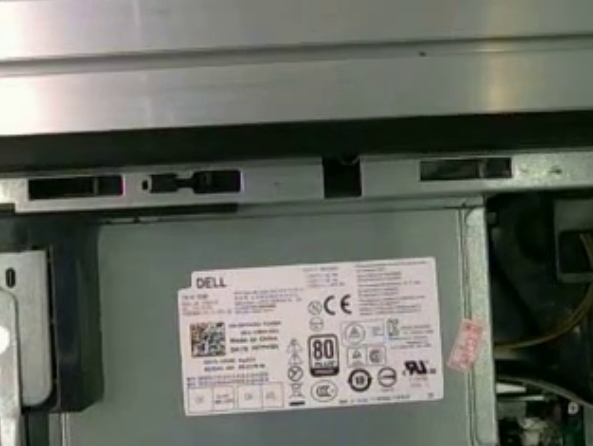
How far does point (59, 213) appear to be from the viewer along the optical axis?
209mm

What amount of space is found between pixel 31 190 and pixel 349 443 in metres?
0.12

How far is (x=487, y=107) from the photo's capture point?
1.295 ft

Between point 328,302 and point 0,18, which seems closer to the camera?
point 328,302

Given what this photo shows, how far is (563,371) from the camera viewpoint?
37.4 centimetres

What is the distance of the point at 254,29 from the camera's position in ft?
1.27

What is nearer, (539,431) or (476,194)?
(476,194)

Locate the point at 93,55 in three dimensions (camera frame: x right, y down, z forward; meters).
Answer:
(-0.104, -0.085, 0.379)

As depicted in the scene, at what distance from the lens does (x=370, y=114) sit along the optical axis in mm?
389

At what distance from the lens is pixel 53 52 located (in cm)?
37.7

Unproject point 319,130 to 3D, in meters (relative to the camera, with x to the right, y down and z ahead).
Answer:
(0.006, -0.026, 0.213)

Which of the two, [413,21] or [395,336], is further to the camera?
[413,21]

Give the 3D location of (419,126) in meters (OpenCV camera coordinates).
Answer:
(0.034, -0.027, 0.216)

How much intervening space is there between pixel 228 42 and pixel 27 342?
225 mm

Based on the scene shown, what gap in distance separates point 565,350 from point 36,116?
289 mm

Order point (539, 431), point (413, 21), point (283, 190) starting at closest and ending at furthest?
point (283, 190) → point (539, 431) → point (413, 21)

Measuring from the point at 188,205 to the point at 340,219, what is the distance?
0.04m

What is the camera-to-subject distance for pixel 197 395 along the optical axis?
0.22 metres

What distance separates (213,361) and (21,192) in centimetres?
7.3

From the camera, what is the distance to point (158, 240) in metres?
0.22

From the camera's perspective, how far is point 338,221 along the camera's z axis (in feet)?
0.73

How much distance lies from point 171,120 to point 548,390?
0.747 feet

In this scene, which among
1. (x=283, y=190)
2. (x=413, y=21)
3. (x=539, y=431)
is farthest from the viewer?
(x=413, y=21)
